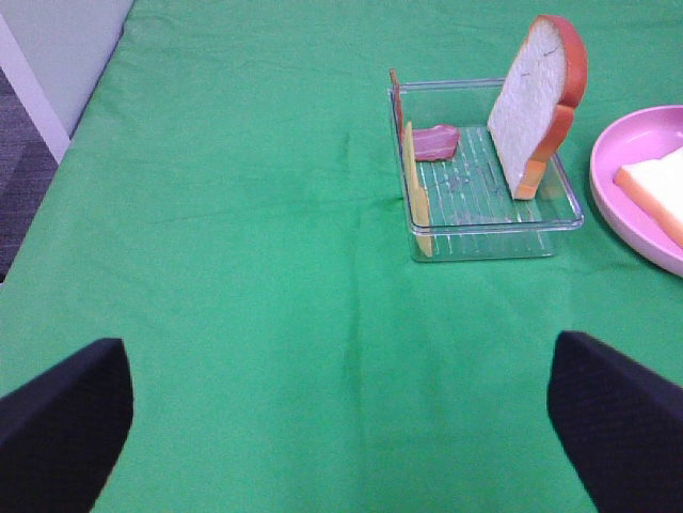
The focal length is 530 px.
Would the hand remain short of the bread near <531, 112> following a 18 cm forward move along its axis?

Yes

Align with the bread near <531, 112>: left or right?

right

